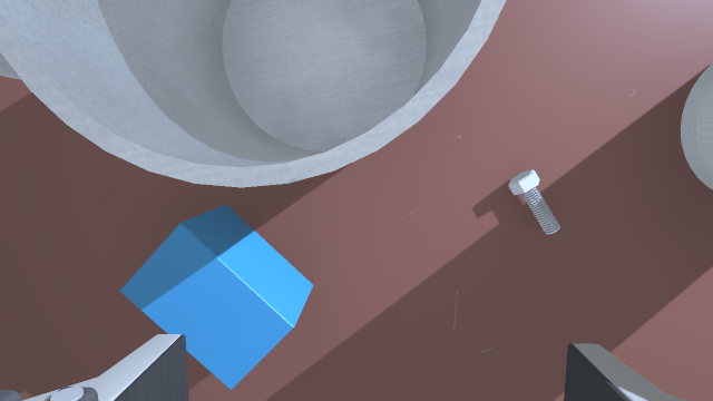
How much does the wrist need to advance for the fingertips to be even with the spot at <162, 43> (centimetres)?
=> About 1.8 centimetres.
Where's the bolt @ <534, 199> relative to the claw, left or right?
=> Going by the photo, right.
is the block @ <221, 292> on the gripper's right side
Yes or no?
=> No.
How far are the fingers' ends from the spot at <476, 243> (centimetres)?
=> I'd put it at 8.1 centimetres.
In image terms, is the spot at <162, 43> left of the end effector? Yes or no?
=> Yes.
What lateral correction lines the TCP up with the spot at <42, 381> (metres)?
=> 0.145 metres left or so.
